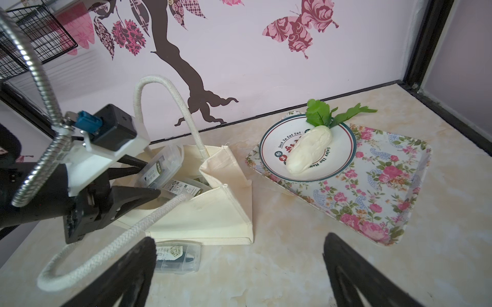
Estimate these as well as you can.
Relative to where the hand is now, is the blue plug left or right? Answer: left
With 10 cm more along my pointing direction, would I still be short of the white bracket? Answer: No.
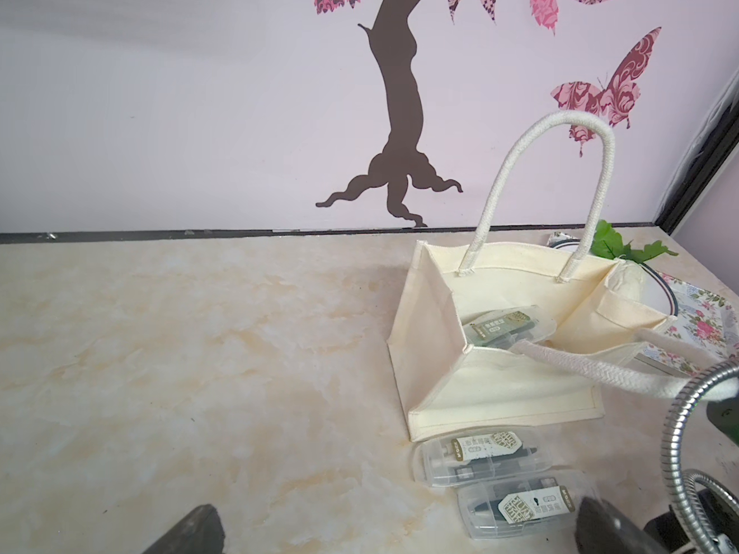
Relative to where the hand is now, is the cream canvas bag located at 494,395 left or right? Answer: right
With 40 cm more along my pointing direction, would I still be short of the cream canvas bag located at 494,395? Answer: No.
